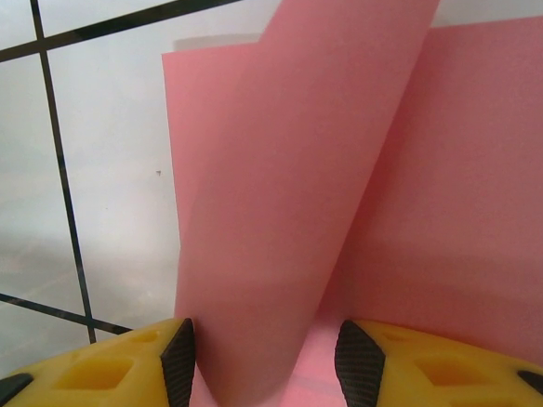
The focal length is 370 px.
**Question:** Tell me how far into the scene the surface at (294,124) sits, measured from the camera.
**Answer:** roughly 0.083 m

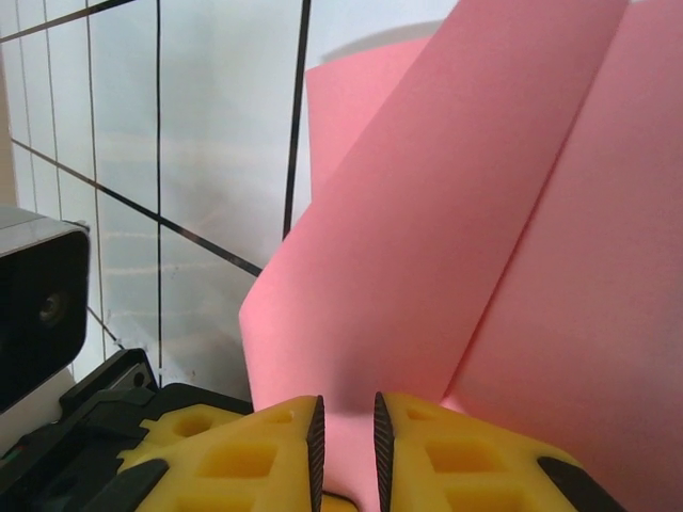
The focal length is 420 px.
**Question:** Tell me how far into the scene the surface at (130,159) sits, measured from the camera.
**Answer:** roughly 0.222 m

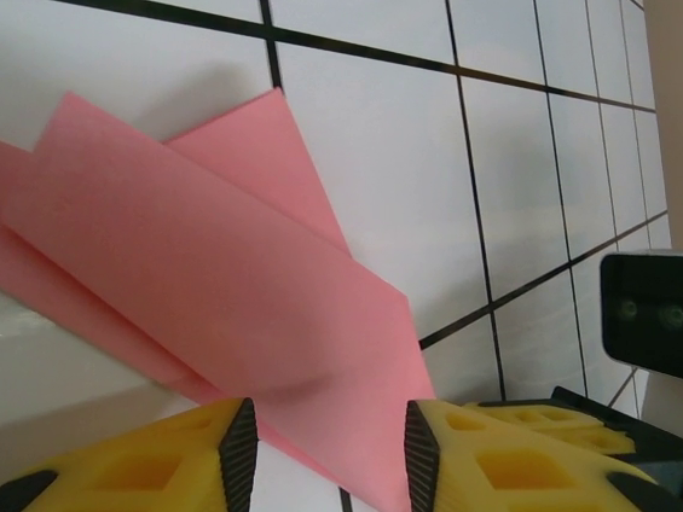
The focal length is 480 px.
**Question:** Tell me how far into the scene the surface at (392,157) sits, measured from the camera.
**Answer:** roughly 0.162 m

